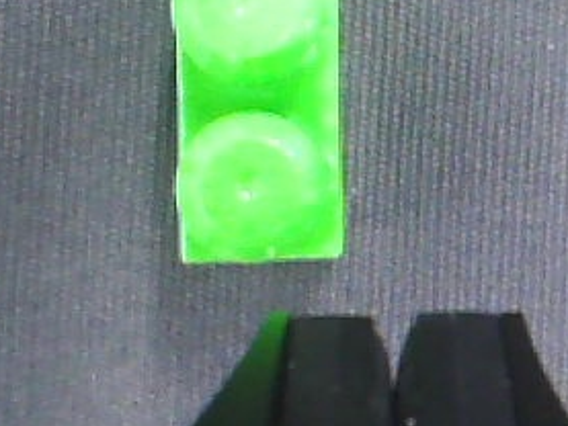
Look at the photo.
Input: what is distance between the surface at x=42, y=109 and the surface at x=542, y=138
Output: About 4.2 inches.
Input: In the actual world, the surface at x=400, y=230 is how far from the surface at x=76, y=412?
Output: About 3.1 inches.
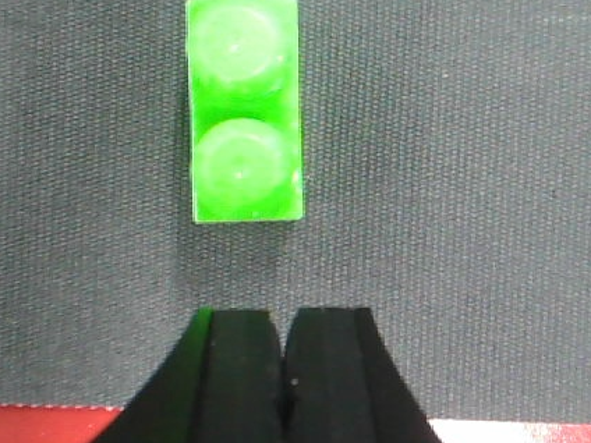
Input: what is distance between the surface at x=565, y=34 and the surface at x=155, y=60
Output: About 4.9 inches.
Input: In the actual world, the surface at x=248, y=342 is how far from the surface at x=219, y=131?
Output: About 3.4 inches.
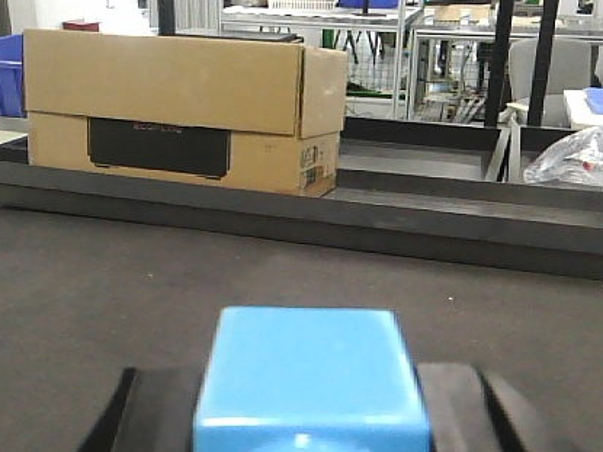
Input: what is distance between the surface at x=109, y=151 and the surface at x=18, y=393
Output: About 19.8 inches.
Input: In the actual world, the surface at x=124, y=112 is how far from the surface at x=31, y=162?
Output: About 7.7 inches.
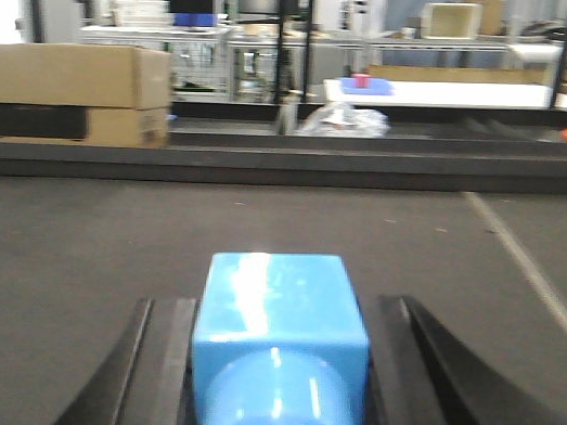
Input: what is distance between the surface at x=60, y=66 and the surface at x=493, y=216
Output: About 36.3 inches.
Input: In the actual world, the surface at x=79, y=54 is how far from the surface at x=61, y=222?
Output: About 14.6 inches.
